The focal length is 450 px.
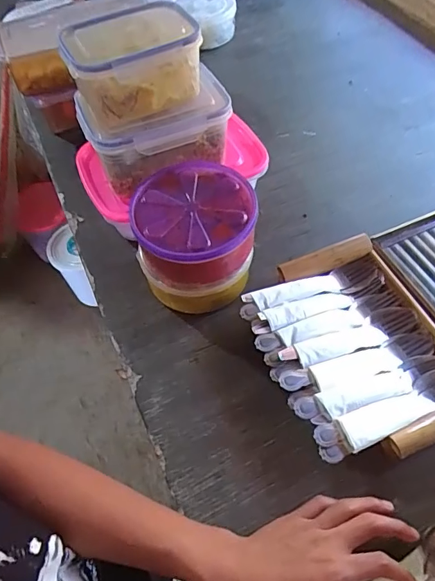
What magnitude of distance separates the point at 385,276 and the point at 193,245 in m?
0.251

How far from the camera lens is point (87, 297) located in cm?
170.1

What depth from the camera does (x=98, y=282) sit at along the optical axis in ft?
1.959

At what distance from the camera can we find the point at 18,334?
1.687m

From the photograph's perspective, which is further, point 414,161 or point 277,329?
point 414,161

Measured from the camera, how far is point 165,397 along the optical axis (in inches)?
19.65

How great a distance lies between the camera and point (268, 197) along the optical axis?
678mm

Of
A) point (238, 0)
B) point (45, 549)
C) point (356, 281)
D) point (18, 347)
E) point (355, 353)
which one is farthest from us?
point (18, 347)

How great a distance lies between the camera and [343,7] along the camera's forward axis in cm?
97.0

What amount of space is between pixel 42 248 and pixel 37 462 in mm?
1489

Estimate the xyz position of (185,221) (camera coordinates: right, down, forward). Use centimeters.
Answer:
(-3.5, -7.5, 48.5)

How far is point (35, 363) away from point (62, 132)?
1087mm

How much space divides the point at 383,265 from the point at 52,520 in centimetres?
45.7

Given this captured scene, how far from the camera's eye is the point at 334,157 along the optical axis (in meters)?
0.711

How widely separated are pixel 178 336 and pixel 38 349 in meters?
1.279

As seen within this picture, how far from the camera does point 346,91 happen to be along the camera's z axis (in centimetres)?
80.8

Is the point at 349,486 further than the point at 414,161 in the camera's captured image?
No

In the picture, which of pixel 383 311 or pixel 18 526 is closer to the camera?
pixel 18 526

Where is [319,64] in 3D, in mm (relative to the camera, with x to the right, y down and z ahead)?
(189, -422, 841)

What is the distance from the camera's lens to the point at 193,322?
553mm

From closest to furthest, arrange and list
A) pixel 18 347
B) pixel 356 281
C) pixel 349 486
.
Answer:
pixel 349 486
pixel 356 281
pixel 18 347

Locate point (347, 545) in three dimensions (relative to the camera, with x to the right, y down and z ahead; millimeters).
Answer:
(111, 218, 380)

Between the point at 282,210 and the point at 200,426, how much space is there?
0.340 metres
